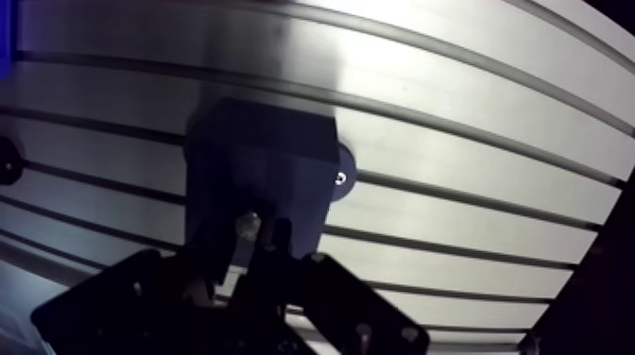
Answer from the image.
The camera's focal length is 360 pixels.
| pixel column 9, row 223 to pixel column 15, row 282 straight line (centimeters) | 8.5 |
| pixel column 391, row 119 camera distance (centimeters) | 23.1 |
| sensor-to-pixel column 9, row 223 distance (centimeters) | 28.5 |
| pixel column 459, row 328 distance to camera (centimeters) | 34.0 |
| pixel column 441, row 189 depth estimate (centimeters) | 26.3 |
